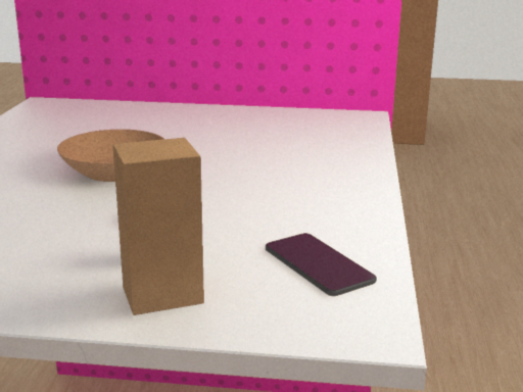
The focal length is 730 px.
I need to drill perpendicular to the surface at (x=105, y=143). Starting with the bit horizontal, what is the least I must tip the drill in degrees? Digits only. 41
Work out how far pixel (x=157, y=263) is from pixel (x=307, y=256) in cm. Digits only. 21.8
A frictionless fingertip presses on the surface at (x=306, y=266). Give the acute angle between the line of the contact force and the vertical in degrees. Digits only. 1
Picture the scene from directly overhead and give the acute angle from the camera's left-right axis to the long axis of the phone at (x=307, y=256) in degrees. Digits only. 58
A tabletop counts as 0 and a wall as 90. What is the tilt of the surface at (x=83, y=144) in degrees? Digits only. 53
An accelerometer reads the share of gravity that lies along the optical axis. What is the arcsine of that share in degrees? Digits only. 22
